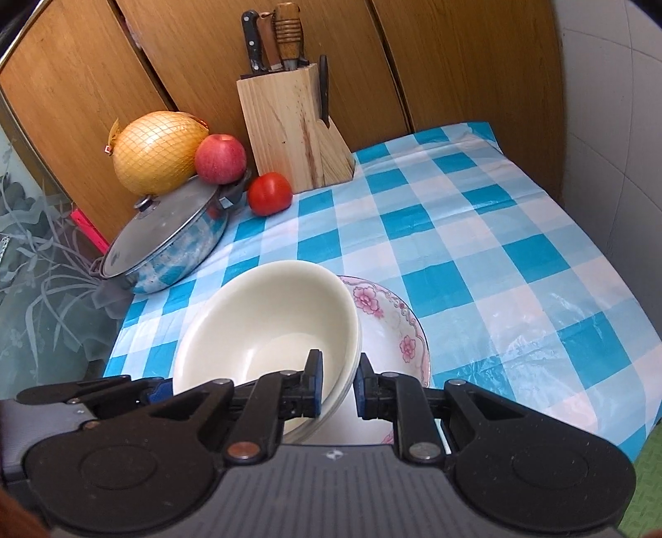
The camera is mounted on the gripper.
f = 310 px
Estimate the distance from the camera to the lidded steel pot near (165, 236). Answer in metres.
About 0.377 meters.
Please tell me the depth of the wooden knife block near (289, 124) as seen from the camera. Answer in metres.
I'd estimate 0.410 meters.
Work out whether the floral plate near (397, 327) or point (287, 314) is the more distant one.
It would be the floral plate near (397, 327).
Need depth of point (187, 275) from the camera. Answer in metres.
I'd estimate 0.442 meters.
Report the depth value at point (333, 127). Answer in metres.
The camera is 0.452 meters from point (333, 127).
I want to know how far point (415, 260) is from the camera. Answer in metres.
Somewhere near 0.312 meters.
